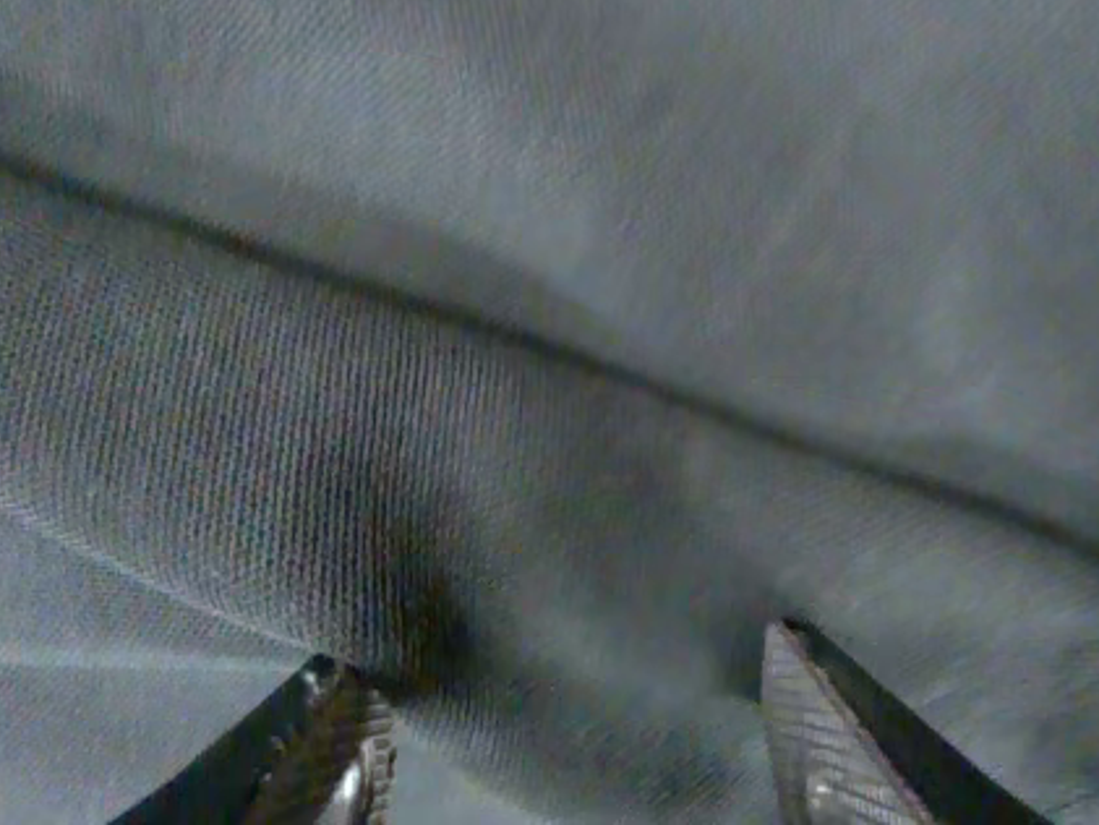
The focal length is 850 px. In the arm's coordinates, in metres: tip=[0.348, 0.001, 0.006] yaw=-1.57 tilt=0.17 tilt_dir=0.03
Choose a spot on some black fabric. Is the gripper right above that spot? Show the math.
Black fabric: at (486, 288)
Spot straight below the gripper: (596, 651)
Offset right in the image ~ -0.013 m
Offset up in the image ~ 0.040 m
Image right, in the arm's axes = (cos(yaw), sin(yaw)) = (cos(-1.57), sin(-1.57)) = (0.001, -1.000)
Image up, in the arm's axes = (-sin(yaw), cos(yaw)) = (1.000, 0.001)
Move = offset right * image right + offset up * image up = -0.013 * (0.001, -1.000) + 0.040 * (1.000, 0.001) = (0.040, 0.013) m
New position = tip + move = (0.348, 0.001) + (0.040, 0.013) = (0.388, 0.014) m
Distance to move = sqrt(0.040**2 + 0.013**2) = 0.042 m
Lined up (within 0.02 m)? 0.042 >= 0.02, so no
